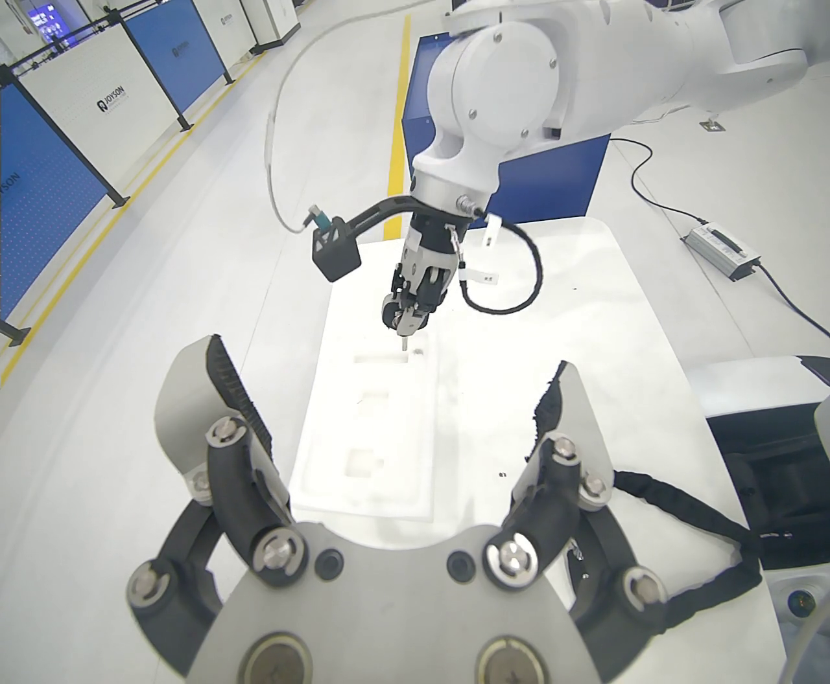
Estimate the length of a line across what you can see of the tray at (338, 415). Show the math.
Actual size ≈ 20.1 cm
Edges: (312, 386), (435, 400)
Size in the image = √((435 - 312)² + (400 - 386)²) = 124 px
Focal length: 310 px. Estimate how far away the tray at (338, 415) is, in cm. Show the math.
Depth = focal length · actual size / size in the image = 310 · 20.1 / 124 = 50.2 cm
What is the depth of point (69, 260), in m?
2.321
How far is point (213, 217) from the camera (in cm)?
214.6
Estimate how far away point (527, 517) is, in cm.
7.1
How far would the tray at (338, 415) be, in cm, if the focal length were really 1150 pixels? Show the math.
Depth = focal length · actual size / size in the image = 1150 · 20.1 / 124 = 186.4 cm
